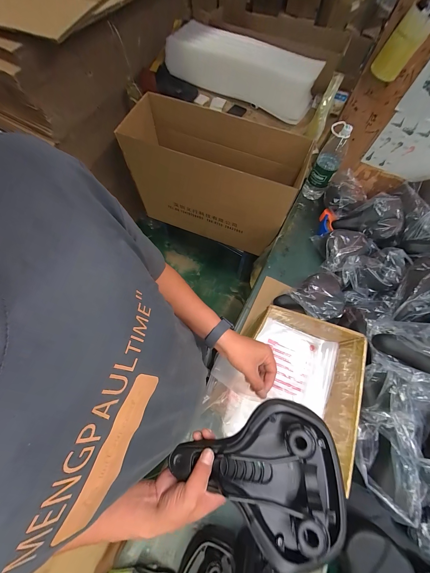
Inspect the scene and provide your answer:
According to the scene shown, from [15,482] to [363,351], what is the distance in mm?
745

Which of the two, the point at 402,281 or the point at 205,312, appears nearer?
the point at 205,312

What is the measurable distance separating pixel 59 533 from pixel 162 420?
122 mm

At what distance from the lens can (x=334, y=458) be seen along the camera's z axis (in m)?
0.318

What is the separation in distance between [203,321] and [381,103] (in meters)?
0.944

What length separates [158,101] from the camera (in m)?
1.086

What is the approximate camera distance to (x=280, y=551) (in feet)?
0.914

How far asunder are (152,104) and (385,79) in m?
0.976

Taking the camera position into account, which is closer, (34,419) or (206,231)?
(34,419)

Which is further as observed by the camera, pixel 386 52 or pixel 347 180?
pixel 347 180

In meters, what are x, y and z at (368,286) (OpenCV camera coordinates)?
(0.564, 0.001, 0.815)

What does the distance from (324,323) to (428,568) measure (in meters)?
0.726

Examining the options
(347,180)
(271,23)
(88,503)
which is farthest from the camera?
(271,23)

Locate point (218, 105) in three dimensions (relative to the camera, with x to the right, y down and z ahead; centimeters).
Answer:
(2.1, -100.8, 123.2)

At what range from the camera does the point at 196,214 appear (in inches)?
47.85

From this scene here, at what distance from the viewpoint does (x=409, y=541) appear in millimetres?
641

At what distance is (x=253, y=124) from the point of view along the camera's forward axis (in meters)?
0.969

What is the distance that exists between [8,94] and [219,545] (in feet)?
5.691

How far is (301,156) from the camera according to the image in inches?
39.60

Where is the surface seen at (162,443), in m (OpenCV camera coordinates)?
(-0.071, 0.213, 0.301)

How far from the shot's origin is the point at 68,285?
0.182 metres

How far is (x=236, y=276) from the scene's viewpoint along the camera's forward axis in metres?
1.673

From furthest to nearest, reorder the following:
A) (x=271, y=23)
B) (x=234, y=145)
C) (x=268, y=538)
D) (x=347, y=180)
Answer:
1. (x=271, y=23)
2. (x=234, y=145)
3. (x=347, y=180)
4. (x=268, y=538)
